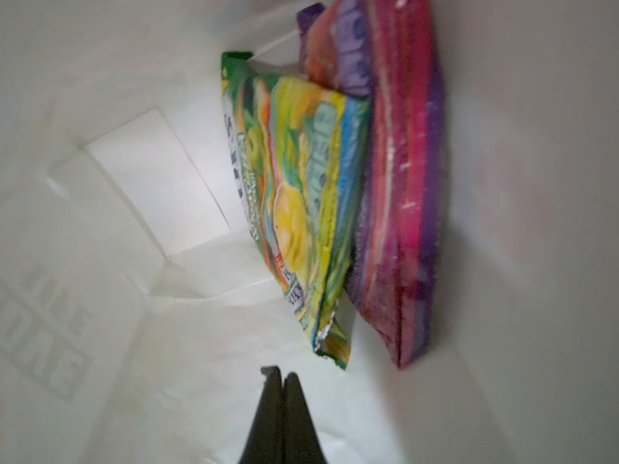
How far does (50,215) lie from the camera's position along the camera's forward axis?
0.520 feet

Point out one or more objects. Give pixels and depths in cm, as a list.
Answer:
- multicoloured packet (291, 198): 12.8 cm
- purple packet (395, 198): 8.9 cm

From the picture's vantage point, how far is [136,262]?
0.215m

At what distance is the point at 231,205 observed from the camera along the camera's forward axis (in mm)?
231

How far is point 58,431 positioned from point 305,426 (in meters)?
0.151

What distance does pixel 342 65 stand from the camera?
85 millimetres

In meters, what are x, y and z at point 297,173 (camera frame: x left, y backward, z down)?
(0.006, -0.117, -0.024)

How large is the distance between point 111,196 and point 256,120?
0.493ft

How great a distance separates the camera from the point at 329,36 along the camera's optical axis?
0.087 meters

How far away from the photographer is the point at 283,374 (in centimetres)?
16.6

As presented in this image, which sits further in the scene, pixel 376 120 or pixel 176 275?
pixel 176 275

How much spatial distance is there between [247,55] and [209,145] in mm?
70

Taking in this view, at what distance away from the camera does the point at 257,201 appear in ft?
0.548

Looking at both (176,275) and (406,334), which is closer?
(406,334)

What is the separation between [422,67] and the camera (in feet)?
0.238

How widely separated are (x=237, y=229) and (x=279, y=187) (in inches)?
4.64

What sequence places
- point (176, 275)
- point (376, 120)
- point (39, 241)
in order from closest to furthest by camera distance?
point (376, 120) < point (39, 241) < point (176, 275)

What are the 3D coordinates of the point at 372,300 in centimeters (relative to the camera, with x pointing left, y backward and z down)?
(-2.6, -11.7, 2.7)
